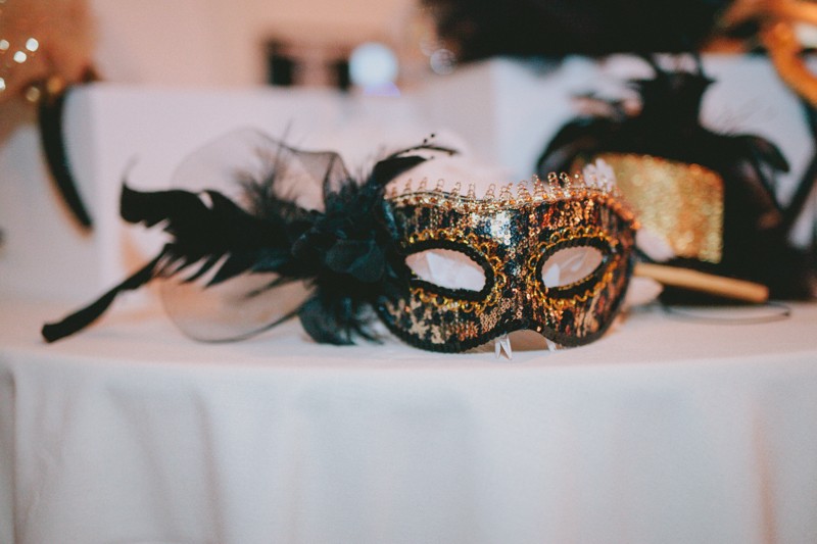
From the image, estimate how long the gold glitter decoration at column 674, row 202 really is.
roughly 122 mm

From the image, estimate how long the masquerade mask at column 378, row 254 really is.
roughly 391 mm

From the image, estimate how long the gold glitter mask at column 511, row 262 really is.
roughly 163 mm

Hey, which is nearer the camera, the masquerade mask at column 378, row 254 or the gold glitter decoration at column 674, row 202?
the masquerade mask

